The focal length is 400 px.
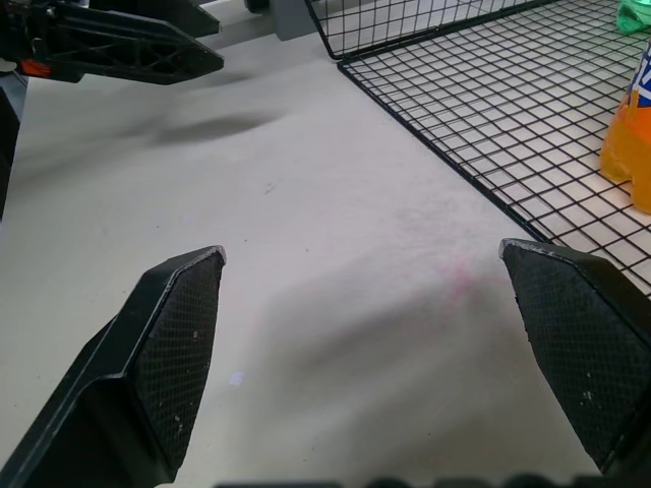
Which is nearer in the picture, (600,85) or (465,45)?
(600,85)

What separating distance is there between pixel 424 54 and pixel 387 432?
26.3 cm

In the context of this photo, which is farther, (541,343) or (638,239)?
(638,239)

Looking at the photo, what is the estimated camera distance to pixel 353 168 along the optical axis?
0.213 metres

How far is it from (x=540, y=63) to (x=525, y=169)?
0.114 metres

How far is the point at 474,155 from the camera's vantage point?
0.210 m

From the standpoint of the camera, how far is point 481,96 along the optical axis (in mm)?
245

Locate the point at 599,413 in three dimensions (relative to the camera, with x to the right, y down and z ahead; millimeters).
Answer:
(48, 29, 68)

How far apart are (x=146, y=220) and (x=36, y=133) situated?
15.7 centimetres

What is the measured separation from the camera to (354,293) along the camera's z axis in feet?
0.515

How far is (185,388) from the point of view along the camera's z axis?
0.074 meters

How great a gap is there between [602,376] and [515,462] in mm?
56

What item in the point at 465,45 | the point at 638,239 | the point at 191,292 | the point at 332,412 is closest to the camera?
the point at 191,292

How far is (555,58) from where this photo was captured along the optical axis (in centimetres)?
26.5

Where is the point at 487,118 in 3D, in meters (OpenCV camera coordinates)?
(0.096, -0.071, 0.227)

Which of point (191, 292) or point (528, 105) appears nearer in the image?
point (191, 292)

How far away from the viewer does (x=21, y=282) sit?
0.598 ft

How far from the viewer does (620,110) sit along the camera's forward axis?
170 millimetres

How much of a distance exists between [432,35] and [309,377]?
28.6 centimetres

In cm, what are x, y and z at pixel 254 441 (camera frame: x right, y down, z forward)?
(-2.0, 6.1, 12.2)

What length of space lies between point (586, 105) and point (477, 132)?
0.219 ft

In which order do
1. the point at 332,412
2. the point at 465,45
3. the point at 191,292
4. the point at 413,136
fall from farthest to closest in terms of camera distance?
the point at 465,45
the point at 413,136
the point at 332,412
the point at 191,292

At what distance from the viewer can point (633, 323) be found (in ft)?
0.201
